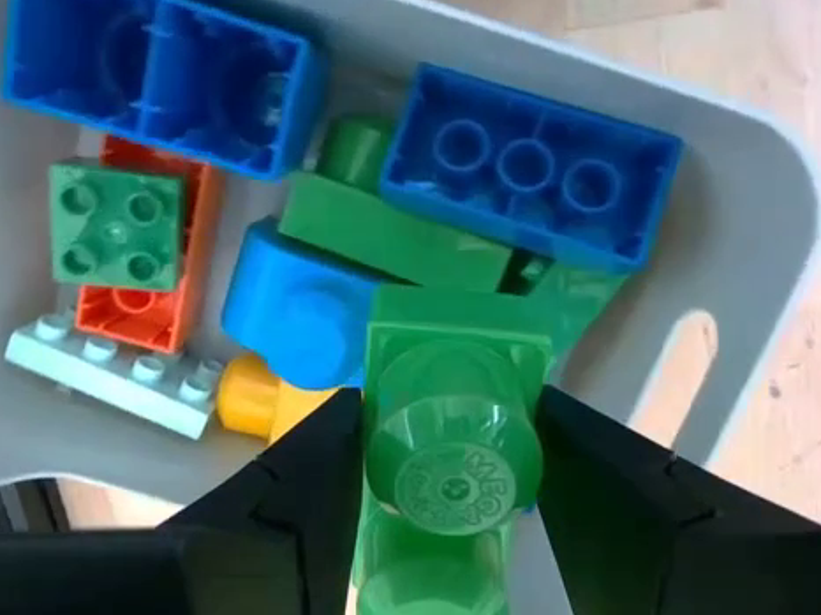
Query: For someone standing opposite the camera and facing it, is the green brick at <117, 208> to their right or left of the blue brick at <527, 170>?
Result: right
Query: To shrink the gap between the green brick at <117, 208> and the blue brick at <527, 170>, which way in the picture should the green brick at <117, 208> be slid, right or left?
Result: right
